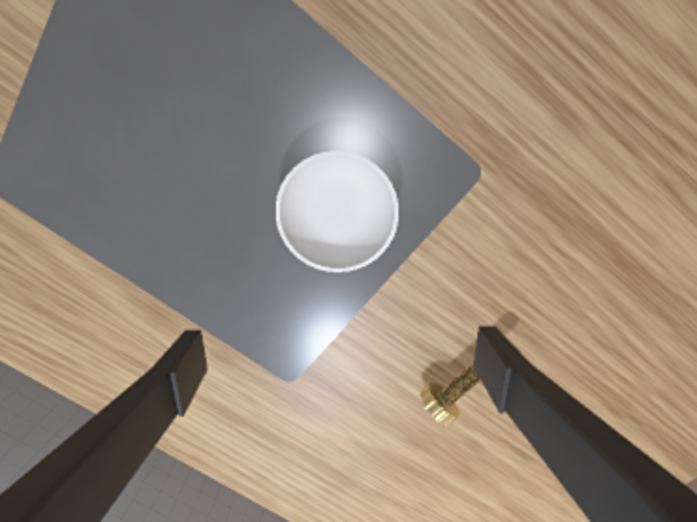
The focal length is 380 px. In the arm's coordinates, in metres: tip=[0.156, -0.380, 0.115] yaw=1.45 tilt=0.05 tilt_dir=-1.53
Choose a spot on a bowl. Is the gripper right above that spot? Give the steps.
Bowl: pixel (337, 211)
Where the gripper would land: (351, 207)
Error right in the image ≈ -0.012 m
Error up in the image ≈ -0.003 m
Image right, in the arm's axes = (cos(yaw), sin(yaw)) = (cos(1.45), sin(1.45)) = (0.121, 0.993)
Image up, in the arm's axes = (-sin(yaw), cos(yaw)) = (-0.993, 0.121)
Move = error right · image right + error up · image up = -0.012 · (0.121, 0.993) + (-0.003) · (-0.993, 0.121) = (0.002, -0.012) m
New position = tip + move = (0.156, -0.380) + (0.002, -0.012) = (0.158, -0.392) m
Distance to move = √(0.002² + (-0.012)²) = 0.012 m
Lined up (within 0.02 m)? 0.012 < 0.02, so yes
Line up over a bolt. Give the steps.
Bolt: pixel (446, 399)
Where the gripper would land: (351, 207)
Error right in the image ≈ 0.086 m
Error up in the image ≈ -0.172 m
Image right, in the arm's axes = (cos(yaw), sin(yaw)) = (cos(1.45), sin(1.45)) = (0.121, 0.993)
Image up, in the arm's axes = (-sin(yaw), cos(yaw)) = (-0.993, 0.121)
Move = error right · image right + error up · image up = 0.086 · (0.121, 0.993) + (-0.172) · (-0.993, 0.121) = (0.181, 0.065) m
New position = tip + move = (0.156, -0.380) + (0.181, 0.065) = (0.337, -0.315) m
Distance to move = √(0.181² + 0.065²) = 0.192 m
Lined up before moving (within 0.02 m)? 0.192 ≥ 0.02, so no
